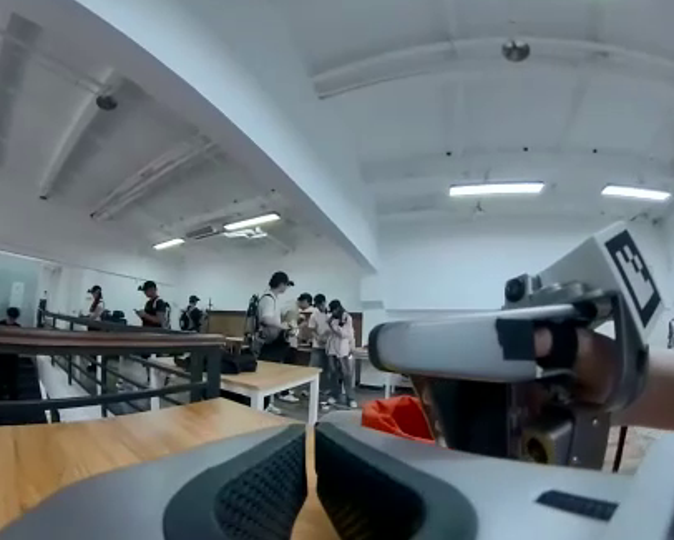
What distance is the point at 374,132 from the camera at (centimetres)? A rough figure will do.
Looks like 291 centimetres.
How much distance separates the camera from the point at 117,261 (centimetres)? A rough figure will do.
It's 441 centimetres away.
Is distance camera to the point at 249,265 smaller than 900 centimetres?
yes
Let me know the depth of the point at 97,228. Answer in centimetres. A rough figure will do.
The point at 97,228 sits about 401 centimetres away.
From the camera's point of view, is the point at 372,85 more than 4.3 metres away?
no
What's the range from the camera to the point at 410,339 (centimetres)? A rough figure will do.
Approximately 11 centimetres.
